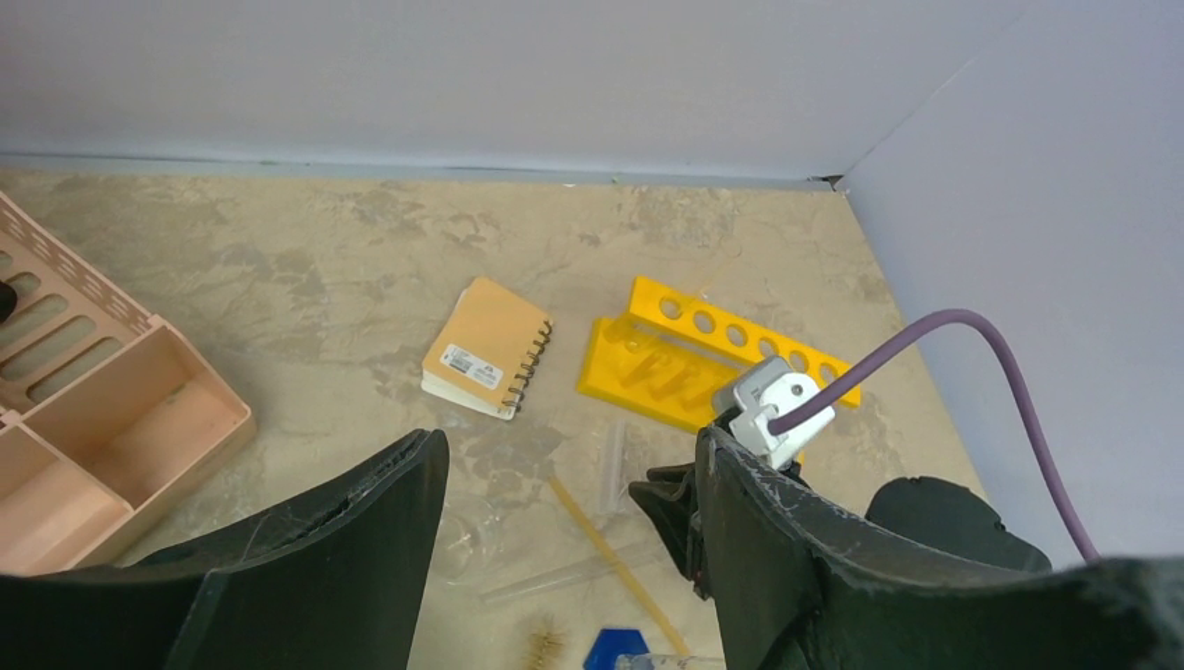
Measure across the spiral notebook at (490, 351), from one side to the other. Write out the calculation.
Real size ≈ 8.4 cm
Opposite edges: (444, 328), (534, 373)
Size in pixels = √((534 − 444)² + (373 − 328)²) = 101 px
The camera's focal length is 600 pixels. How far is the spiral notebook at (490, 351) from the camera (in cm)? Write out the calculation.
Depth = focal length × real size / size in pixels = 600 × 8.4 / 101 = 49.9 cm
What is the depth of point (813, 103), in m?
0.673
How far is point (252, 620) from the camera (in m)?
0.066
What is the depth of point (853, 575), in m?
0.062
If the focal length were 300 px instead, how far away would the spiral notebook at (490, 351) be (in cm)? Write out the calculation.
Depth = focal length × real size / size in pixels = 300 × 8.4 / 101 = 25.0 cm
